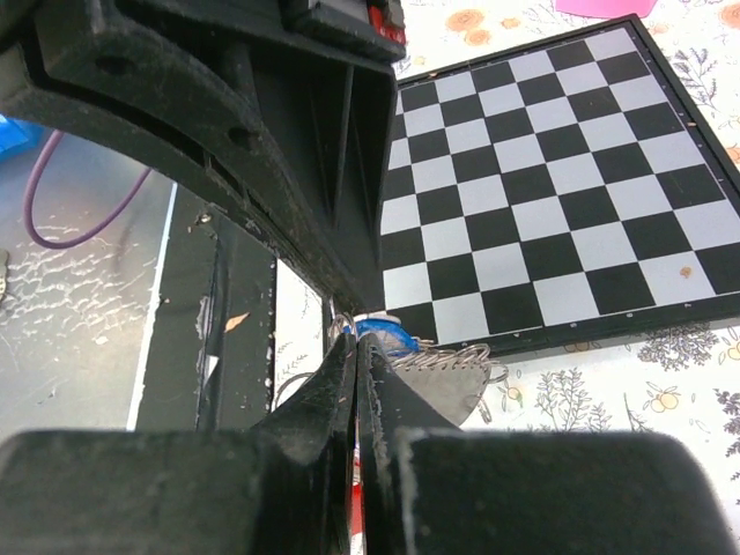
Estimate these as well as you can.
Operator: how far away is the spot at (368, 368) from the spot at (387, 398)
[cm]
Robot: Approx. 1.9 centimeters.
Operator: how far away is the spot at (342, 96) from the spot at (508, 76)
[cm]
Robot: Approx. 38.3 centimeters.
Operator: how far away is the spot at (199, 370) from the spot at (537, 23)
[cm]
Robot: Approx. 48.9 centimeters.
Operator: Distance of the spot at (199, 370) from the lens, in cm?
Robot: Approx. 41.8 centimeters.
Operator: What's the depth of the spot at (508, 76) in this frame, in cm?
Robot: Approx. 47.7 centimeters.
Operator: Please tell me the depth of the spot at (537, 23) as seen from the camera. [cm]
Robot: Approx. 53.6 centimeters.
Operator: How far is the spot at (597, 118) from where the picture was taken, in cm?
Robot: Approx. 42.0 centimeters.
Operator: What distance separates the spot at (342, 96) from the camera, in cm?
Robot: Approx. 14.8 centimeters.
